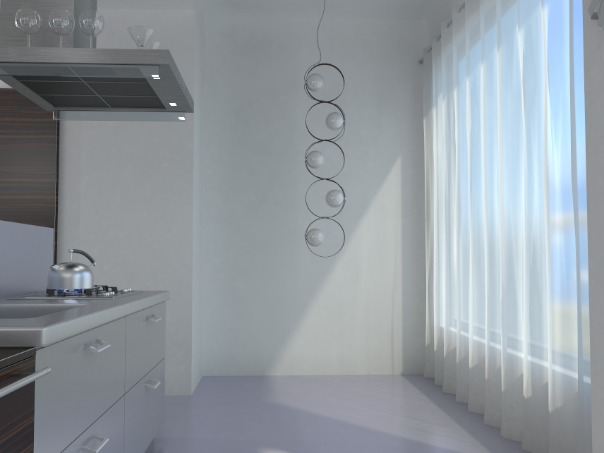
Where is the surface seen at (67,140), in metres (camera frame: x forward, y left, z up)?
(5.16, 1.93, 0.71)

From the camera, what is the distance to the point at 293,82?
6.16 meters

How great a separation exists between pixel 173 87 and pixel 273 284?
9.81 feet

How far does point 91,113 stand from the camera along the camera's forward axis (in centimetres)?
389

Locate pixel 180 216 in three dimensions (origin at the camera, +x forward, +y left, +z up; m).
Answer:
(5.17, 1.01, 0.08)

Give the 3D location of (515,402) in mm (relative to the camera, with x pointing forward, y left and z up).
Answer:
(3783, -1292, -1065)

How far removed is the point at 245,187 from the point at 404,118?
171 centimetres

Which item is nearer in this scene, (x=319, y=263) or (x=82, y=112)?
(x=82, y=112)

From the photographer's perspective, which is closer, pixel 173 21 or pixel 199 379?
pixel 173 21

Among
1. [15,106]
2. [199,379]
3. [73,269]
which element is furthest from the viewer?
[199,379]

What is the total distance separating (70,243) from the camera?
5117 mm

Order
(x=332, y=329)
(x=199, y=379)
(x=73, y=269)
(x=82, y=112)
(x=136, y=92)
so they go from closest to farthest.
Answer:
(x=73, y=269)
(x=136, y=92)
(x=82, y=112)
(x=199, y=379)
(x=332, y=329)

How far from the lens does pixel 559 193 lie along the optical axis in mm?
3214

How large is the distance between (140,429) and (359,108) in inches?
157

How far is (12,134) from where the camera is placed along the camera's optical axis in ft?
16.7

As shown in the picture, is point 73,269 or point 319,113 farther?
point 319,113

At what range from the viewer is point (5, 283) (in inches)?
127

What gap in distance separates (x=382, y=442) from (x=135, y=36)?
270cm

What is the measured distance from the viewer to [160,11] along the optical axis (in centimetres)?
526

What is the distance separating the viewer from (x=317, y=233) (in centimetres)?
536

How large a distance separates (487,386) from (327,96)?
3.25 meters

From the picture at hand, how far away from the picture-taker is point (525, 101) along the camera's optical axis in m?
3.57

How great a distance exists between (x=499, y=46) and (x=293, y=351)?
11.1ft
